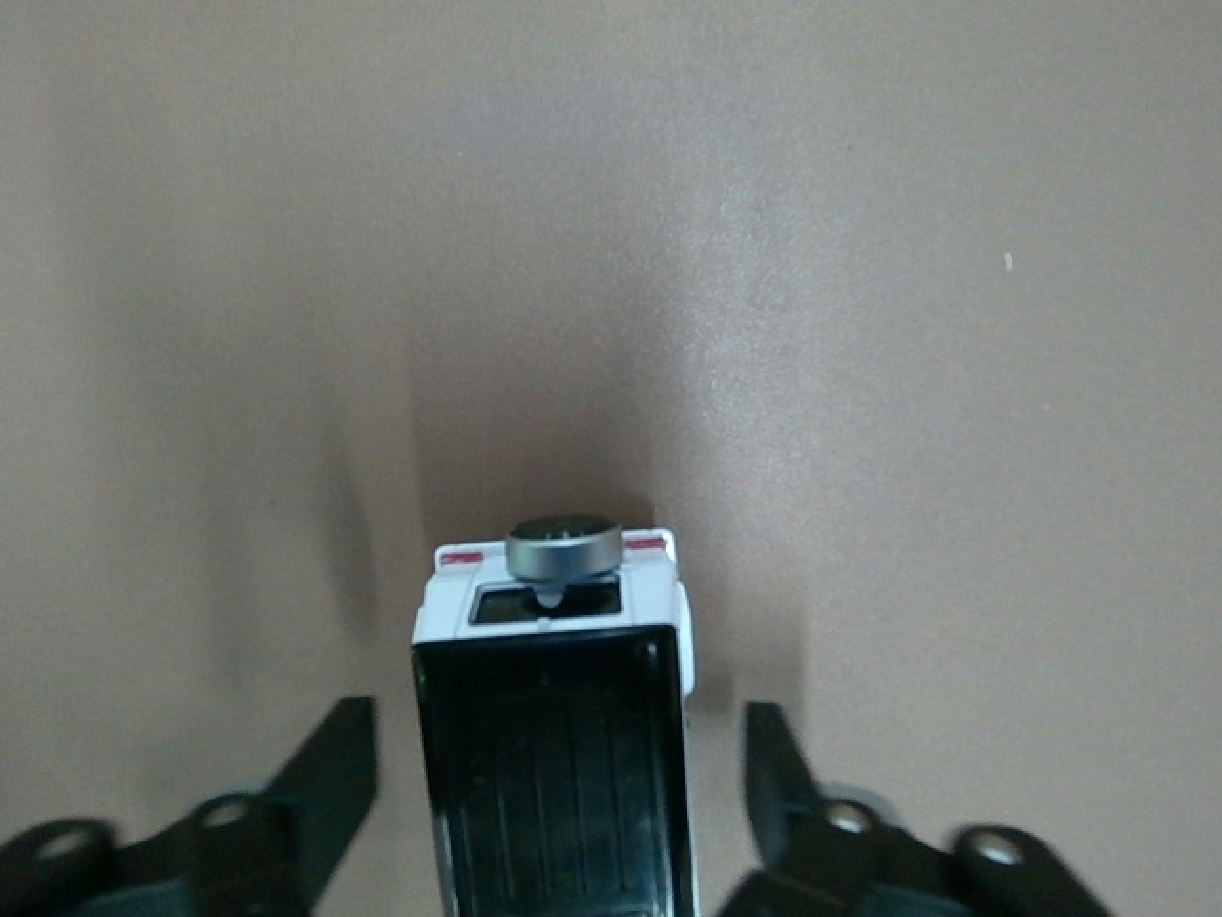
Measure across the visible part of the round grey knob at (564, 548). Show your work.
Real span: about 2.1 cm
Edge pixels: (506, 548), (621, 548)
Apparent span = 621 - 506 = 115 px
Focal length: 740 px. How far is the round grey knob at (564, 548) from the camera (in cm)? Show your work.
Distance from the camera = focal length * real span / apparent span = 740 * 2.1 / 115 = 13.5 cm
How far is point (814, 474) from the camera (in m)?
0.170
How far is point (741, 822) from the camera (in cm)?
17.9
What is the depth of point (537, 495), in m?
0.168
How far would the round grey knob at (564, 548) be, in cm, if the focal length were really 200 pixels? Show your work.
Distance from the camera = focal length * real span / apparent span = 200 * 2.1 / 115 = 3.7 cm
